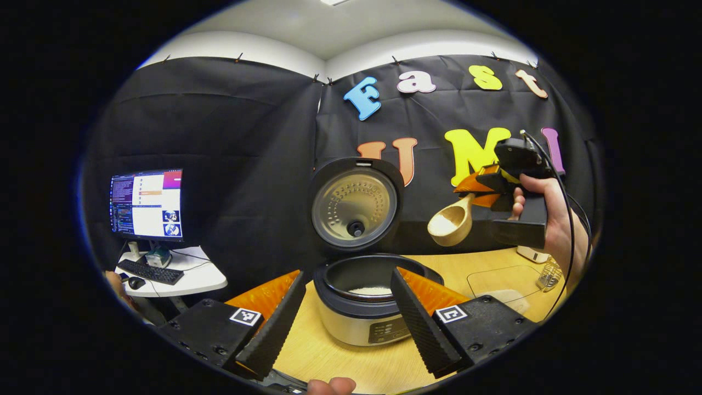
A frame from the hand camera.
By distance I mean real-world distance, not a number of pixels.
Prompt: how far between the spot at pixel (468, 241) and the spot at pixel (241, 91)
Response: About 137.0 centimetres

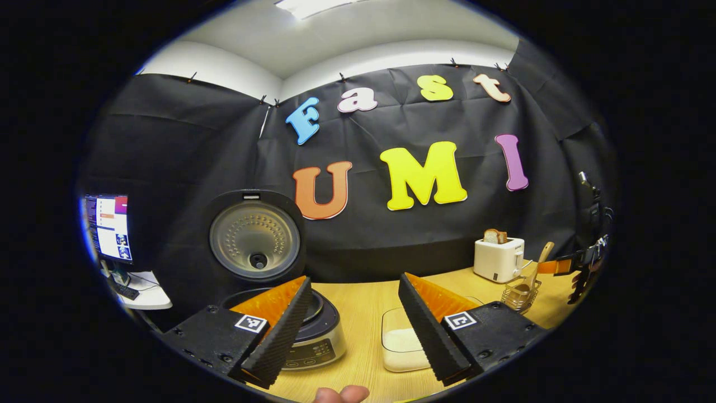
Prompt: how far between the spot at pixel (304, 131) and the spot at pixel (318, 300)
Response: About 90.7 centimetres

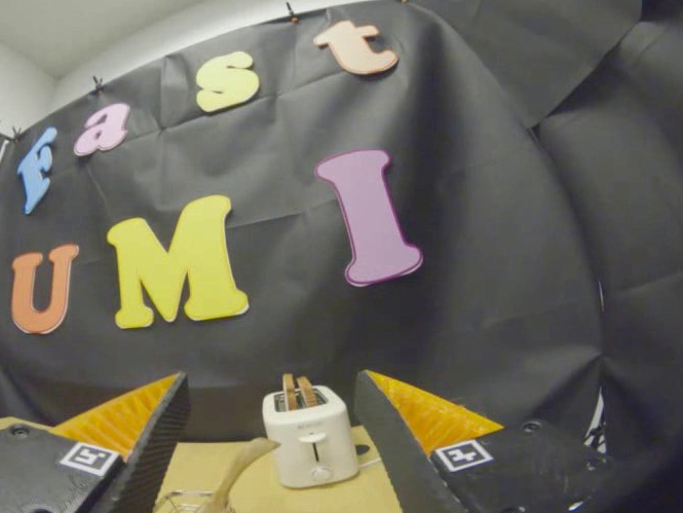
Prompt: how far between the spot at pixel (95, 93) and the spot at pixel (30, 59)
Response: About 191.6 centimetres

